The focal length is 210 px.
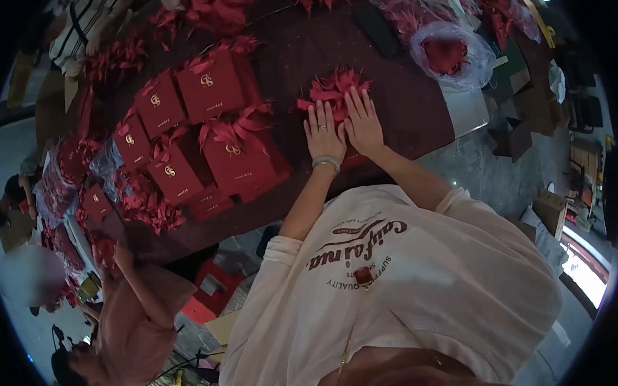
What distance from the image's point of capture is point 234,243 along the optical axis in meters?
1.48

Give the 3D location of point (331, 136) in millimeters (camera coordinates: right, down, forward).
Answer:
(51, -128, 456)

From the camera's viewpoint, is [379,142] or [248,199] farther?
[248,199]

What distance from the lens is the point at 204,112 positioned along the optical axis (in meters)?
0.41

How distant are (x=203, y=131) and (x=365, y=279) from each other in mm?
410

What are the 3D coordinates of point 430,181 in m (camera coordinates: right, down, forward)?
(0.228, -0.022, 0.339)

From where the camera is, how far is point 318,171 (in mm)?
450

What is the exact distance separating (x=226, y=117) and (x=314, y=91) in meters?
0.22

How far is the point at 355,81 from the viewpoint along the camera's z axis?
453mm

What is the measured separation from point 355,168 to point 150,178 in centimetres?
65.9

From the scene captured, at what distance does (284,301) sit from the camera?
0.743 ft

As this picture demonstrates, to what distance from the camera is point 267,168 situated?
0.45 m

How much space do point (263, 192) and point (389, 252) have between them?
1.256 feet

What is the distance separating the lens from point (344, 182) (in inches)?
23.16

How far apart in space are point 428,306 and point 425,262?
0.170ft

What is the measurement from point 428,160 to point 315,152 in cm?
128.1

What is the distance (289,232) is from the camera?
14.18 inches

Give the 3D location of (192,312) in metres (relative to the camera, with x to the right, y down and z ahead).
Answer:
(-0.840, 0.866, 1.142)

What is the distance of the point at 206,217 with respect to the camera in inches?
22.55
